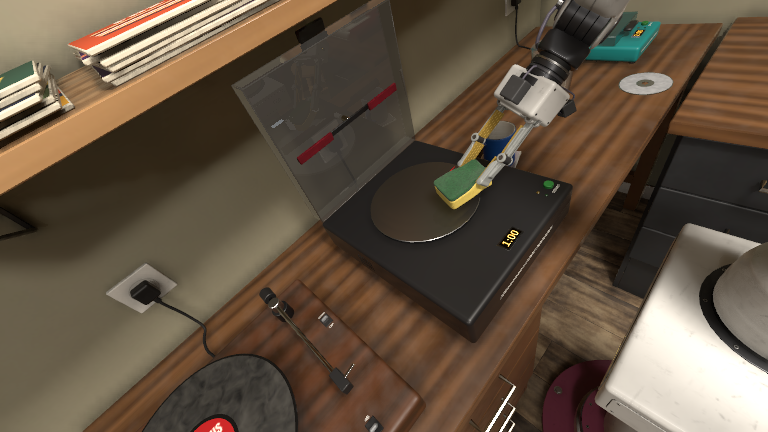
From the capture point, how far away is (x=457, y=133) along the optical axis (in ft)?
3.167

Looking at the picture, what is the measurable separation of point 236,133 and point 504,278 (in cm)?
59.2

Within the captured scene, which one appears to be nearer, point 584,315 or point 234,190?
point 234,190

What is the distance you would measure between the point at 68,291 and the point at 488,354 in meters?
0.742

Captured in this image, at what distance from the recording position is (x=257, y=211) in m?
0.747

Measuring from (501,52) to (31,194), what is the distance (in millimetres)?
1378

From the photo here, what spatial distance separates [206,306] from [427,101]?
865 mm

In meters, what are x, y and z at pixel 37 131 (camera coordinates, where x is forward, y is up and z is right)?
(0.238, 0.064, -0.264)

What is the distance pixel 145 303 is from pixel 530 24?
1590mm

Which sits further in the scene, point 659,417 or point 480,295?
point 480,295

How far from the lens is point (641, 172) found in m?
1.348

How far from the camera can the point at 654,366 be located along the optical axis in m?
0.383

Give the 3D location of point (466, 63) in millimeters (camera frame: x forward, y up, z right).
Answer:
(1088, 533, 288)

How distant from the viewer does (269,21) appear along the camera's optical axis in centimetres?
30.9

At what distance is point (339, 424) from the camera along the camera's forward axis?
46.3 cm

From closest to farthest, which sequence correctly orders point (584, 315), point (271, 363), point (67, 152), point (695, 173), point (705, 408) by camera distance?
point (67, 152)
point (705, 408)
point (271, 363)
point (695, 173)
point (584, 315)

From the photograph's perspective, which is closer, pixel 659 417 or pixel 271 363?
pixel 659 417

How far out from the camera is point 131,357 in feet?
2.196

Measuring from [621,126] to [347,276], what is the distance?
77.5 cm

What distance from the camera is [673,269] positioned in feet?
1.476

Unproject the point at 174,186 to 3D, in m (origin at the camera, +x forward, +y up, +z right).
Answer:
(0.607, 0.057, -0.408)

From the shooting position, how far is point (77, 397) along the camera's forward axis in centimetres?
62.5

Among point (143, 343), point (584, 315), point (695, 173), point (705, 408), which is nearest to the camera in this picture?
point (705, 408)
